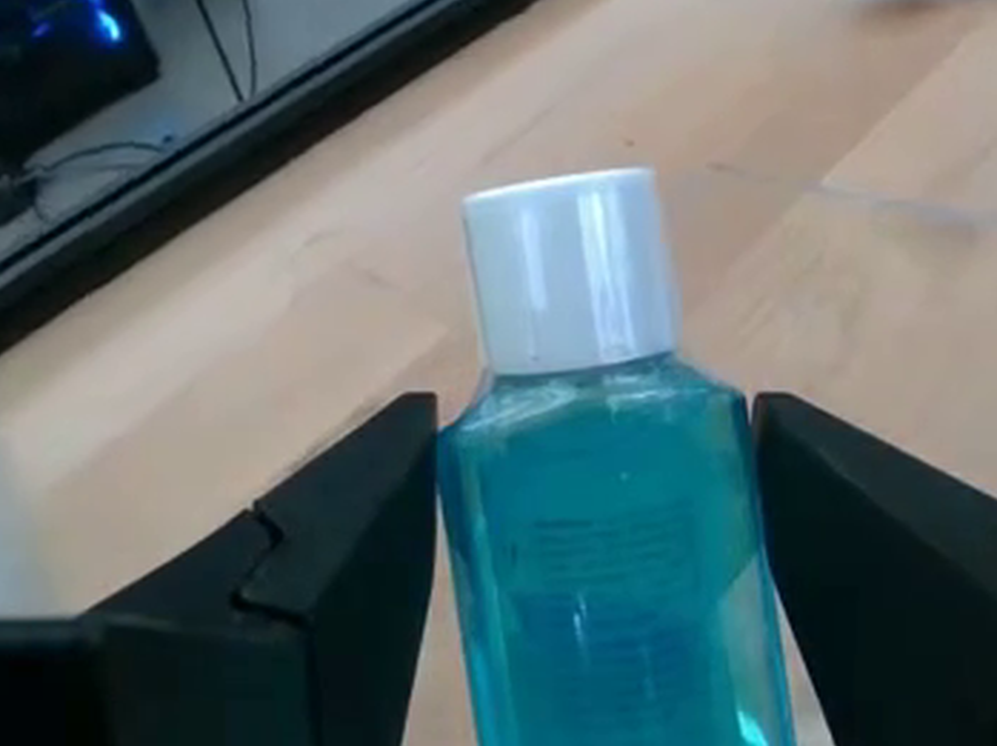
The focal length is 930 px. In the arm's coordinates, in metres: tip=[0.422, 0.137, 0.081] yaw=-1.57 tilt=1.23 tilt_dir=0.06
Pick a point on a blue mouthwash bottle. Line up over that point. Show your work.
Blue mouthwash bottle: pixel (584, 513)
Going straight down, the gripper lands at: (593, 425)
Gap right in the picture ≈ -0.002 m
Gap up in the picture ≈ -0.017 m
Picture right, in the arm's axes = (cos(yaw), sin(yaw)) = (cos(-1.57), sin(-1.57)) = (0.001, -1.000)
Picture up, in the arm's axes = (-sin(yaw), cos(yaw)) = (1.000, 0.001)
Move = gap right × picture right + gap up × picture up = -0.002 × (0.001, -1.000) + (-0.017) × (1.000, 0.001) = (-0.017, 0.002) m
New position = tip + move = (0.422, 0.137) + (-0.017, 0.002) = (0.405, 0.139) m
Distance to move = √((-0.017)² + 0.002²) = 0.017 m
Lined up already (within 0.02 m)? 0.017 < 0.02, so yes
